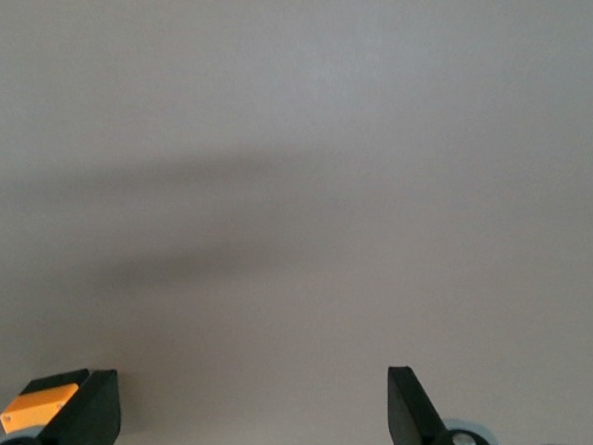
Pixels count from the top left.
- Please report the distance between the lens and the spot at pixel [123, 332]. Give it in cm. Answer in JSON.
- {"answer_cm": 52.3}
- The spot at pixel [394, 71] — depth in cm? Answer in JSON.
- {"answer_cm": 47.2}
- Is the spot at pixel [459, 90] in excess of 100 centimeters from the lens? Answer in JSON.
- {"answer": false}
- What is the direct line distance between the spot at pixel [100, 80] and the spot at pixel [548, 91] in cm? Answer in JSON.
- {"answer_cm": 47.1}
